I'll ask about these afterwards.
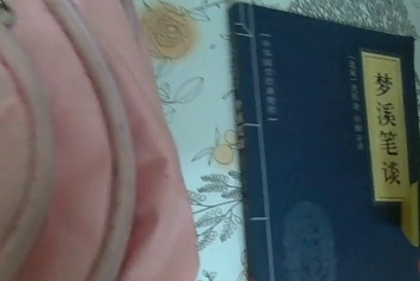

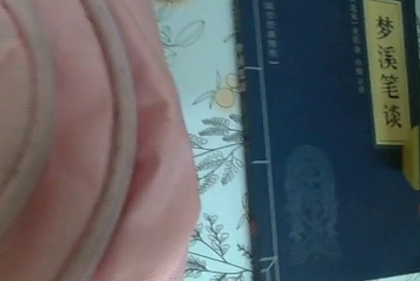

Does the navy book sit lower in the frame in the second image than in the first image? No.
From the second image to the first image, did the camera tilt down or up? Up.
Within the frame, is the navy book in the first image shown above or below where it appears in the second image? Below.
